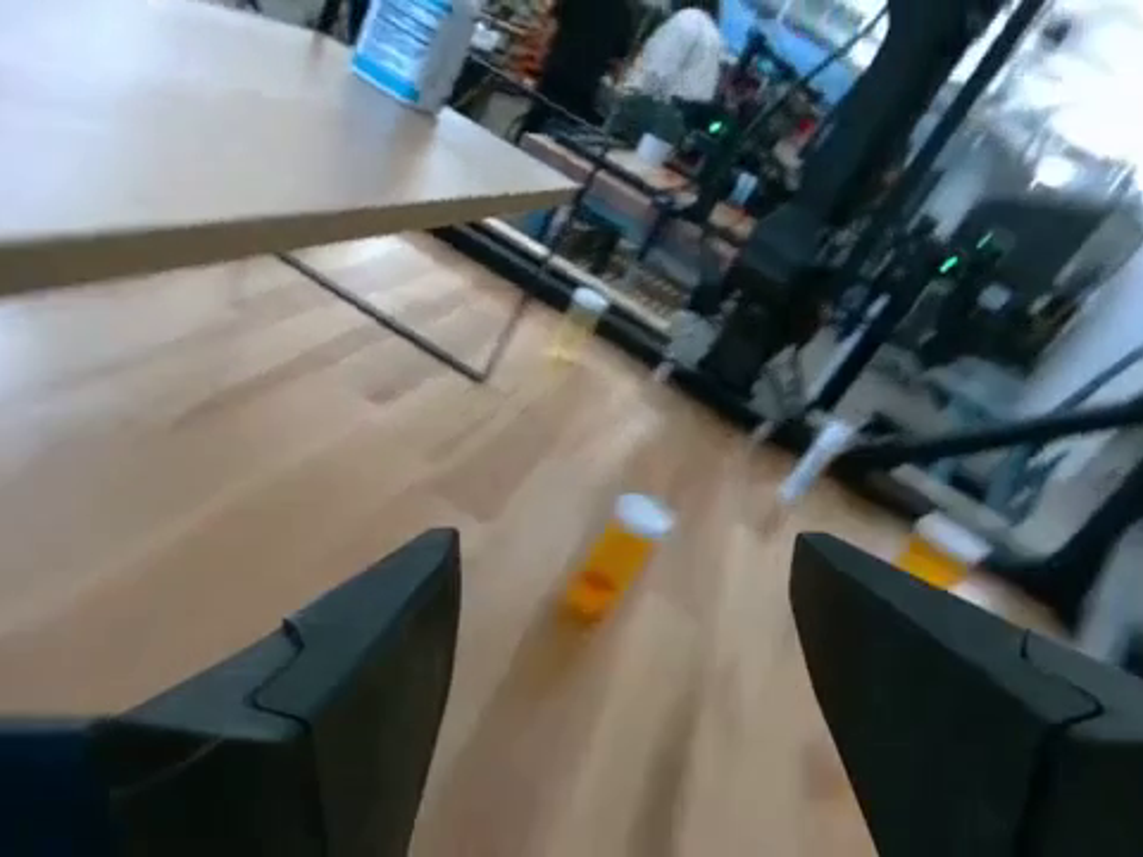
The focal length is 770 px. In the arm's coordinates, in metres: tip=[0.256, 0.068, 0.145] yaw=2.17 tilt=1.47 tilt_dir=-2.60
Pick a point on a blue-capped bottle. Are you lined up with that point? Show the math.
Blue-capped bottle: pixel (394, 60)
Where the gripper would land if lowered vertically: below the image
Error right in the image: about -0.122 m
Error up in the image: about 0.359 m
Image right, in the arm's axes = (cos(yaw), sin(yaw)) = (cos(2.17), sin(2.17)) = (-0.564, 0.826)
Image up, in the arm's axes = (-sin(yaw), cos(yaw)) = (-0.826, -0.564)
Move = error right * image right + error up * image up = -0.122 * (-0.564, 0.826) + 0.359 * (-0.826, -0.564) = (-0.228, -0.303) m
Target = tip + move = (0.256, 0.068) + (-0.228, -0.303) = (0.028, -0.235) m
Length of the move = sqrt((-0.228)^2 + (-0.303)^2) = 0.379 m
Lined up (within 0.02 m)? 0.379 >= 0.02, so no
